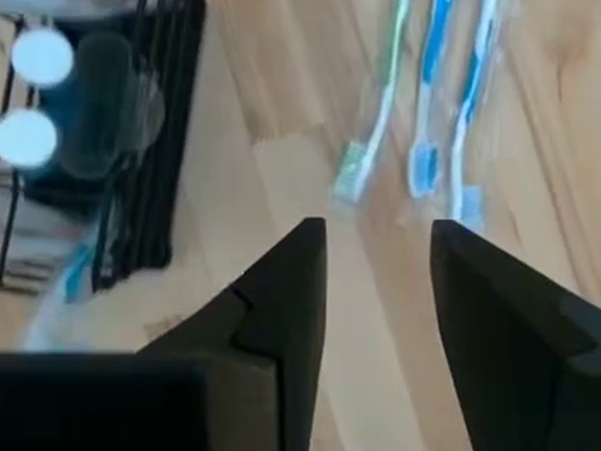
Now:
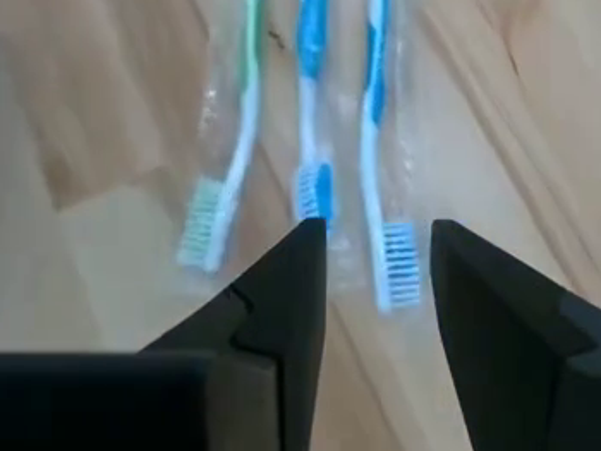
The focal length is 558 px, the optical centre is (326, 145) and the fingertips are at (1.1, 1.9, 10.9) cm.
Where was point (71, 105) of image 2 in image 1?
[262, 73]
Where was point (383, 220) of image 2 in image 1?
[463, 187]
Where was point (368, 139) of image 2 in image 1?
[460, 135]
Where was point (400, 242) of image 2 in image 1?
[470, 202]
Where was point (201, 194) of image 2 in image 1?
[351, 152]
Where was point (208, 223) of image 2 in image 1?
[355, 171]
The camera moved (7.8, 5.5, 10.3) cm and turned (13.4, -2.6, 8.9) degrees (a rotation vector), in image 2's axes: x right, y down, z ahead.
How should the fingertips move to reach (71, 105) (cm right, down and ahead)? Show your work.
Match in image 1: (262, 73)
Lens distortion: small
Corrected for the turn = (262, 73) rotated by (-13.4, 2.6, -8.9) degrees = (287, 212)
Parallax in x = 287 − 71 = 216 px
Pixels from centre = 287 − 326 = -39 px
Depth = (focal length × move right − pixels from centre × move ahead) / parallax = (558 × 7.8 − (-39) × 10.3) / 216 = (4352.4 − (-401.7)) / 216 = 4754.1 / 216 = 22.0 cm
Right of the camera = (x − centre x) × depth / focal length = (71 − 326) × 22.0 / 558 = -10.1 cm
Down from the camera = (y − centre y) × depth / focal length = (105 − 145) × 22.0 / 558 = -1.6 cm
Offset = (right, down, depth) − fingertips = (-10.1, -1.6, 22.0) − (1.1, 1.9, 10.9) = (-11.2, -3.5, 11.1) cm
Between the fingers? no
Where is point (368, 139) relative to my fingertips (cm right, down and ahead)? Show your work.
Match in image 1: (460, 135)
Lens distortion: small
Corrected for the turn = (460, 135) rotated by (-13.4, 2.6, -8.9) degrees = (497, 244)
Parallax in x = 497 − 368 = 129 px
Pixels from centre = 497 − 326 = 171 px
Depth = (focal length × move right − pixels from centre × move ahead) / parallax = (558 × 7.8 − 171 × 10.3) / 129 = (4352.4 − 1761.3) / 129 = 2591.1 / 129 = 20.1 cm
Right of the camera = (x − centre x) × depth / focal length = (368 − 326) × 20.1 / 558 = 1.5 cm
Down from the camera = (y − centre y) × depth / focal length = (139 − 145) × 20.1 / 558 = -0.2 cm
Offset = (right, down, depth) − fingertips = (1.5, -0.2, 20.1) − (1.1, 1.9, 10.9) = (0.4, -2.1, 9.2) cm
Between the fingers? no
